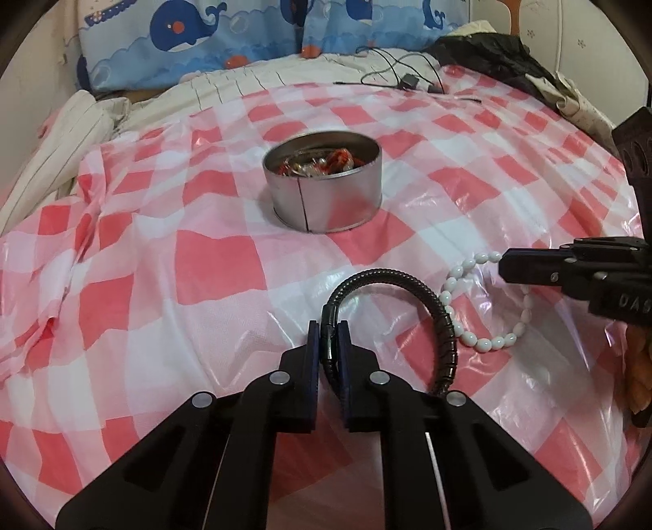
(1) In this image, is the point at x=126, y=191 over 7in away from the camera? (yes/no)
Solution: Yes.
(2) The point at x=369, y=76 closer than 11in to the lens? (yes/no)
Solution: No.
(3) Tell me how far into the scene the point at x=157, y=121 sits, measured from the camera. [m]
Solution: The camera sees the point at x=157, y=121 at a depth of 0.452m.
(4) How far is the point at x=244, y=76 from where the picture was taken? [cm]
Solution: Relative to the camera, the point at x=244, y=76 sits at a depth of 54.4cm.
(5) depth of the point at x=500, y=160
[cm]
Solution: From the viewpoint of this photo, the point at x=500, y=160 is 22.8cm away.
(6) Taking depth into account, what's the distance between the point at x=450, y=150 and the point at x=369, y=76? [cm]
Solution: A straight line from the point at x=450, y=150 to the point at x=369, y=76 would be 50.2cm long.
